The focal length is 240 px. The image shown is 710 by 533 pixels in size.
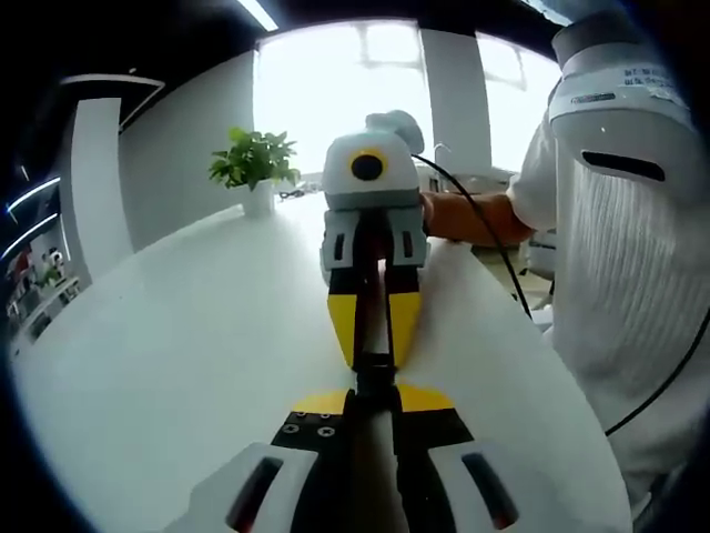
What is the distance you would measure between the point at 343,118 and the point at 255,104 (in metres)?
0.929

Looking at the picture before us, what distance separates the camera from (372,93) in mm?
1710

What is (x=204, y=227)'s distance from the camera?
30.92 inches

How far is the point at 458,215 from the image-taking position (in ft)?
0.987

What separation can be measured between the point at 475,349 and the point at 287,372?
135 mm

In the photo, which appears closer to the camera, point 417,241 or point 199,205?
point 417,241

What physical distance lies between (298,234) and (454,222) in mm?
306

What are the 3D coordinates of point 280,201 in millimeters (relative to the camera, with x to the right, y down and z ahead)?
(-438, -400, 1104)

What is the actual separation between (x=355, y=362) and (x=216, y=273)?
29.9 centimetres

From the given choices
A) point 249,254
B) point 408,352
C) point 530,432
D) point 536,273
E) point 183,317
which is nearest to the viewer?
point 530,432

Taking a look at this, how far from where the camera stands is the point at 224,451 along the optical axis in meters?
0.089

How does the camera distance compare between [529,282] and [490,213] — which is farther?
[529,282]

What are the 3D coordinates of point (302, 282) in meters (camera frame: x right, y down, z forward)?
(-0.075, 0.003, 0.271)

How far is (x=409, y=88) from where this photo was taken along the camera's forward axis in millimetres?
1663

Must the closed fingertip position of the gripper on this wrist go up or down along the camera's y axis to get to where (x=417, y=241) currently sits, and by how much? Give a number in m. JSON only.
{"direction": "up", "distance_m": 0.080}

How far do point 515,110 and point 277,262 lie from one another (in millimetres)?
2641

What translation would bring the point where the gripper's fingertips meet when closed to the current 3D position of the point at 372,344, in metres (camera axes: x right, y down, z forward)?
(0.007, -0.002, 0.046)

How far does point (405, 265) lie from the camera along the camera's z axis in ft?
0.551

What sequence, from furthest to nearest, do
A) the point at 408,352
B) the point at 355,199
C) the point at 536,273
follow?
the point at 536,273 > the point at 355,199 > the point at 408,352

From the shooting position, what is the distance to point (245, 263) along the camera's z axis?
1.133 ft

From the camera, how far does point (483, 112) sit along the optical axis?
5.360 ft

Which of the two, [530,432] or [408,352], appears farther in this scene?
[408,352]

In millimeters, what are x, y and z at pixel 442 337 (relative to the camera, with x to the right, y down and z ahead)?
(59, 44, 171)

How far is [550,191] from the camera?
234 millimetres

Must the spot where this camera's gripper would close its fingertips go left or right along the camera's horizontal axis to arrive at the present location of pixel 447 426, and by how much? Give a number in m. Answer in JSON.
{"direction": "right", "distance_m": 0.031}

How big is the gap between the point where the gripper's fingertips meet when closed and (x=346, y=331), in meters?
0.032

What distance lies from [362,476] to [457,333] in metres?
0.126
